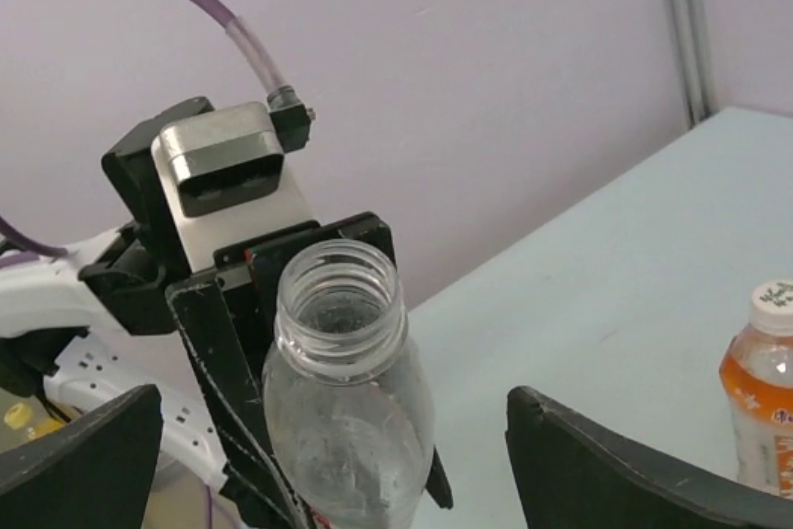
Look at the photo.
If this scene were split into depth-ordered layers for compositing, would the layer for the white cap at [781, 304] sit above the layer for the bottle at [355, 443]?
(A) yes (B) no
B
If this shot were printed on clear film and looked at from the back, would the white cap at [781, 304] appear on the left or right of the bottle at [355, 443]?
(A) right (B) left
B
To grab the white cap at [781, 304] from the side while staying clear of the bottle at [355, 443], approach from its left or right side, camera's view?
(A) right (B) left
A
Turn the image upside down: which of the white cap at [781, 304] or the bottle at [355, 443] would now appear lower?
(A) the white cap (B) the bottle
A
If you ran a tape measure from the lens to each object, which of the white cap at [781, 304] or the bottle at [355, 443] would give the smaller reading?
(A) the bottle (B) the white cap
A
